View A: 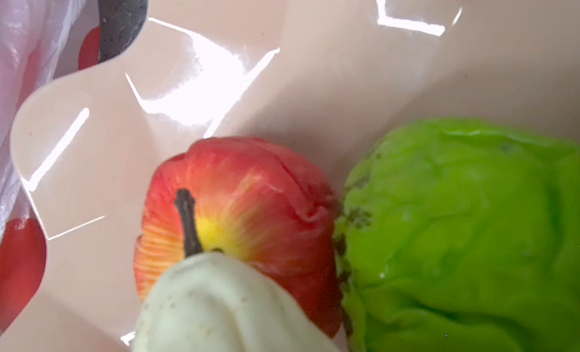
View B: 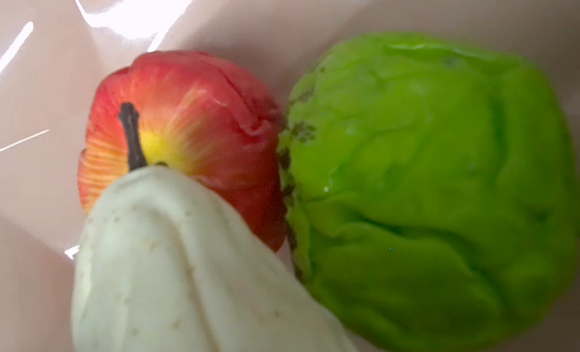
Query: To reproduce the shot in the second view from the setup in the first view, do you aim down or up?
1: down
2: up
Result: 1
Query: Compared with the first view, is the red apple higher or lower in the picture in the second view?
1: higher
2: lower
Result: 1
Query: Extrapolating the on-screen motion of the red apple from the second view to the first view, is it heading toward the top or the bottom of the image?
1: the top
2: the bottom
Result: 2
